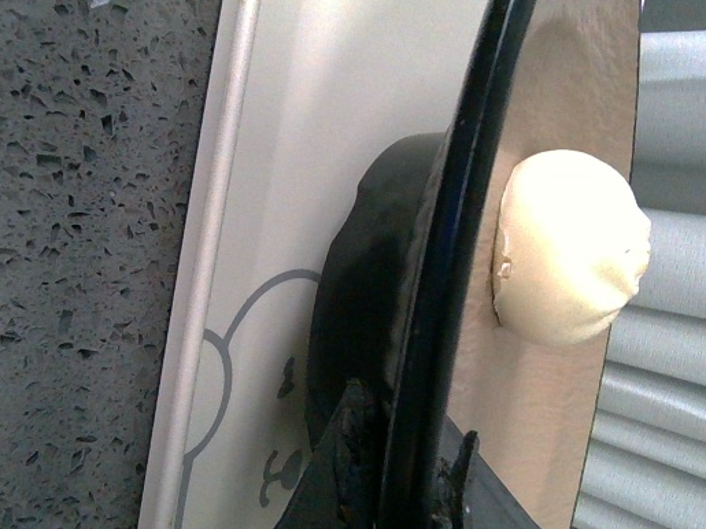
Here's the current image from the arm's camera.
### please estimate depth for the surface at [531, 432]
(A) 20.9 centimetres (B) 12.8 centimetres (C) 34.2 centimetres (D) 55.9 centimetres
(A)

### Determine the distance from the surface at [469, 122] to the surface at [315, 254].
(A) 8.2 centimetres (B) 12.8 centimetres (C) 20.0 centimetres
(A)

### How distant is the surface at [531, 432] from the surface at [299, 8]?
(A) 79.2 centimetres (B) 16.9 centimetres (C) 7.8 centimetres (D) 36.6 centimetres
(B)

### At what distance from the camera does the surface at [337, 229] appear?
(A) 14.4 centimetres (B) 26.5 centimetres
(A)

### Which one is more distant from the lens: the surface at [469, 122] or the surface at [14, 425]?
(A) the surface at [14, 425] (B) the surface at [469, 122]
(A)

